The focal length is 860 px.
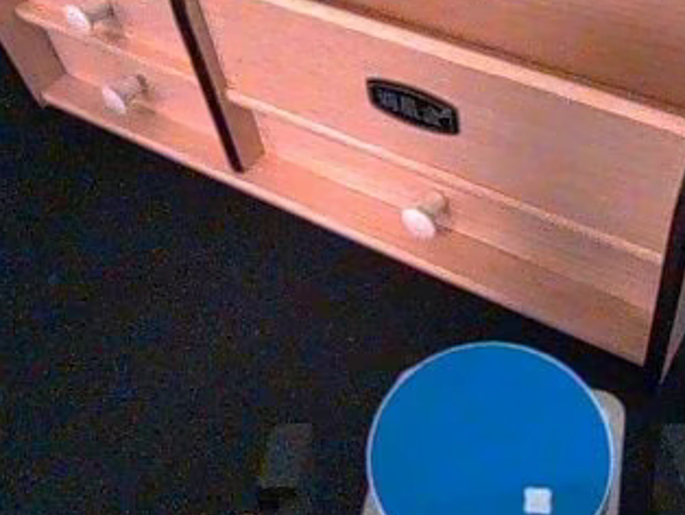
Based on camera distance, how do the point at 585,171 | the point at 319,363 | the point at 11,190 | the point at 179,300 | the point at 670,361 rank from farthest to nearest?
the point at 11,190 → the point at 179,300 → the point at 319,363 → the point at 670,361 → the point at 585,171

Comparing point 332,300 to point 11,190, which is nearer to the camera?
point 332,300

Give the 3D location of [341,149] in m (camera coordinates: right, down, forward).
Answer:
(0.000, -0.036, 0.288)

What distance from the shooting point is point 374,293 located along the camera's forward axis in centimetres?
28.9

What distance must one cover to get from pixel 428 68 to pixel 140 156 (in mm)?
160

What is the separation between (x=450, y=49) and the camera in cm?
22.0

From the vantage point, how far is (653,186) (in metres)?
0.206

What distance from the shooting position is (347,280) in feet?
0.963

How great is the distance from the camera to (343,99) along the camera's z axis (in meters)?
0.259

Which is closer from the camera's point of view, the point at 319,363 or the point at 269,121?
the point at 319,363

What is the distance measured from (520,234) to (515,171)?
0.034 meters

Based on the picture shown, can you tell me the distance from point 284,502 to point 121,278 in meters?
0.179

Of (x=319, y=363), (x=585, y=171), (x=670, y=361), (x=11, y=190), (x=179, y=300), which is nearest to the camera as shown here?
(x=585, y=171)

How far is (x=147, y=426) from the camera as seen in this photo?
274 mm

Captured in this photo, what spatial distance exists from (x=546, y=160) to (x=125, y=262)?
0.161m

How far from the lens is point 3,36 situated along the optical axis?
1.132 ft

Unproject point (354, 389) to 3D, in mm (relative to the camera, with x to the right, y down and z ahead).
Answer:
(4, 40, 268)

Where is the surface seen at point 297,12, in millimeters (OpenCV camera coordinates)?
(-12, -69, 241)

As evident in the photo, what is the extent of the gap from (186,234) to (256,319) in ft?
0.161

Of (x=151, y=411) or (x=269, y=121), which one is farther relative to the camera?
(x=269, y=121)

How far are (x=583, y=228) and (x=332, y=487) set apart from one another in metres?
0.102

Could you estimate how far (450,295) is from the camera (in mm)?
283

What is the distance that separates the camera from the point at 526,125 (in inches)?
8.61
